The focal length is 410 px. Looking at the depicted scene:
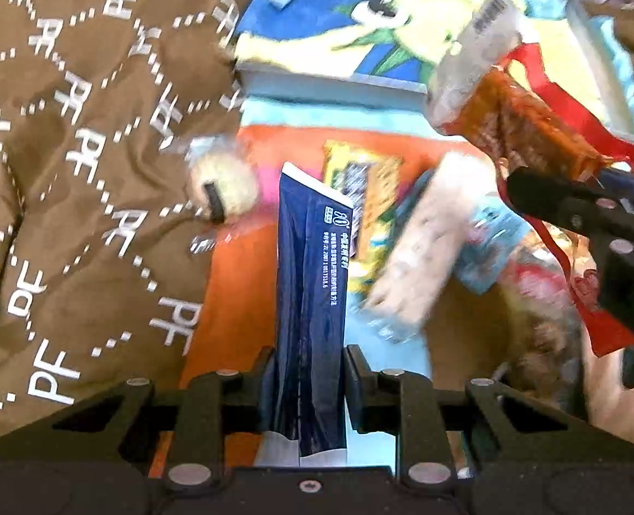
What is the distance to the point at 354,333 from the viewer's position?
9.29 inches

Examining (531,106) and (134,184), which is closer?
(531,106)

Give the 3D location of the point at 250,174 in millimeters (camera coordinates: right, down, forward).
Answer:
(-44, -55, 266)

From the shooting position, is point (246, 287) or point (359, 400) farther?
point (246, 287)

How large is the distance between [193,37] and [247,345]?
0.224 meters

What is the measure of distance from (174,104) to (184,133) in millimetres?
22

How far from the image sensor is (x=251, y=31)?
0.300 metres

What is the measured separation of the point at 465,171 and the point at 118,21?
11.60 inches

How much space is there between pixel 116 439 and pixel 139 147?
0.224m

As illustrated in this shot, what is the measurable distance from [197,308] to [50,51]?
0.778 feet

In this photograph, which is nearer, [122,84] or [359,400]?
[359,400]

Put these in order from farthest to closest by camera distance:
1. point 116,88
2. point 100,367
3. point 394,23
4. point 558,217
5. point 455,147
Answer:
point 394,23, point 455,147, point 116,88, point 100,367, point 558,217

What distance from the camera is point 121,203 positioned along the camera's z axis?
0.242 metres

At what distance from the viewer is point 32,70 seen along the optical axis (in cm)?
23.0

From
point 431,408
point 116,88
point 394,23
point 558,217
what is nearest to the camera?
point 431,408

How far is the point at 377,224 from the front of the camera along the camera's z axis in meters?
0.269

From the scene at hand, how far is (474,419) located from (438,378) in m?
0.143

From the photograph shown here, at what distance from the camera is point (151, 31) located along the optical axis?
0.256 metres

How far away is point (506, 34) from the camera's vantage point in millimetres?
132

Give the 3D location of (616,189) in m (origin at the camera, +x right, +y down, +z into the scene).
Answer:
(0.108, -0.025, 0.117)

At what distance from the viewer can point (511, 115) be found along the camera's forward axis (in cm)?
14.3

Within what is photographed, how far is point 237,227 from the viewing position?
0.853 feet

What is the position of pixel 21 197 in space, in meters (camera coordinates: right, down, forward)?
(-0.202, -0.042, 0.225)
